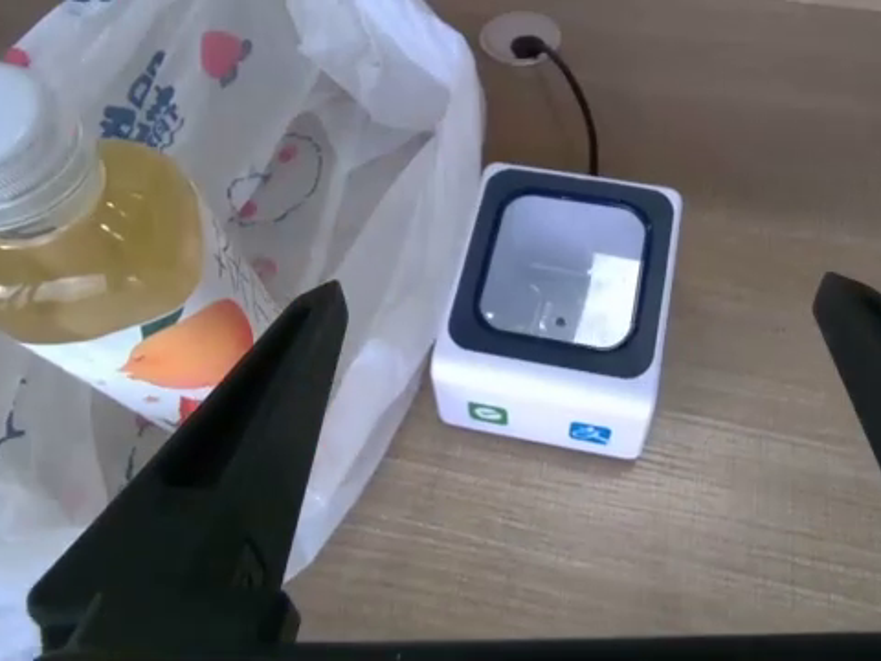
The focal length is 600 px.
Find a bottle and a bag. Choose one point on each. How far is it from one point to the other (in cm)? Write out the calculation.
Bottle: at (101, 268), depth ~ 16.2 cm
Bag: at (305, 100), depth ~ 36.4 cm
Offset in the image plane ~ 12.4 cm
Depth offset = 36.4 - 16.2 = 20.2 cm
Total distance = sqrt(offset in the image plane**2 + depth offset**2) = sqrt(12.4**2 + 20.2**2) = 23.7 cm
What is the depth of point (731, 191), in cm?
36.6
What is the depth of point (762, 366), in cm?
30.5
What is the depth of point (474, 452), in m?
0.28
